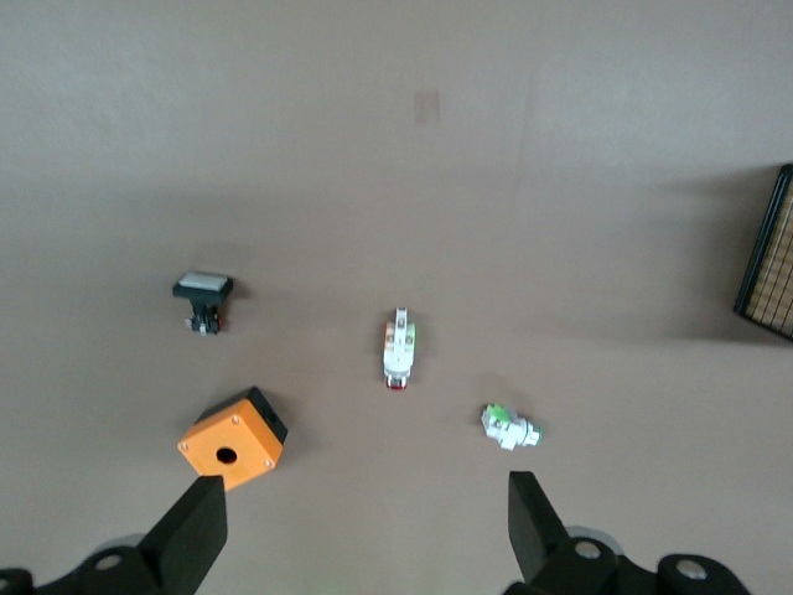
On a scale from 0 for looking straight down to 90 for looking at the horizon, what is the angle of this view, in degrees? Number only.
18

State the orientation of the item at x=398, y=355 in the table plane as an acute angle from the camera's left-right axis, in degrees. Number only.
84

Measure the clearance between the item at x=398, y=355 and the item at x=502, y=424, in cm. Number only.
9.6

